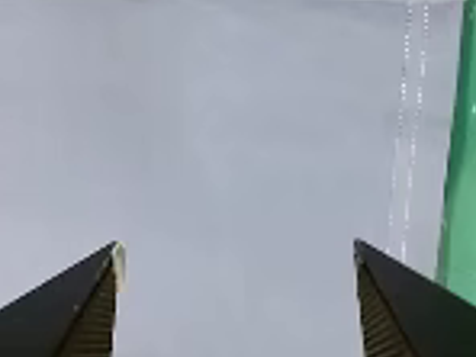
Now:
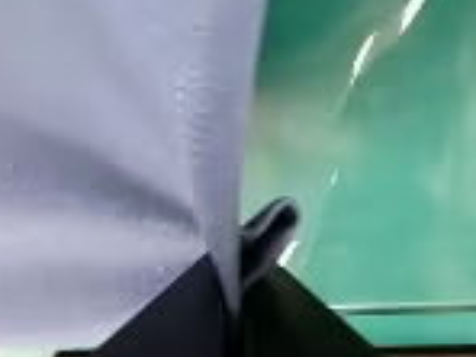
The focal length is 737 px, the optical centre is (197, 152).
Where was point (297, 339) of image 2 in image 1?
on the gripper
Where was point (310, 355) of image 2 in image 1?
on the gripper
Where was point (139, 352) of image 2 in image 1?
on the gripper
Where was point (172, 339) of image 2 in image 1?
on the gripper
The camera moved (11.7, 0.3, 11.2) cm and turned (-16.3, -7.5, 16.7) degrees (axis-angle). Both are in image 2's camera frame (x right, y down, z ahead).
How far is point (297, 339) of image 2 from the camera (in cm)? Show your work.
Same point in image 1: it moves with the camera, so can't triangulate
Depth by eye ≈ 11.6 cm
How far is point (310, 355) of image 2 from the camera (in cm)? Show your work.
Same point in image 1: it moves with the camera, so can't triangulate
Depth by eye ≈ 11.0 cm
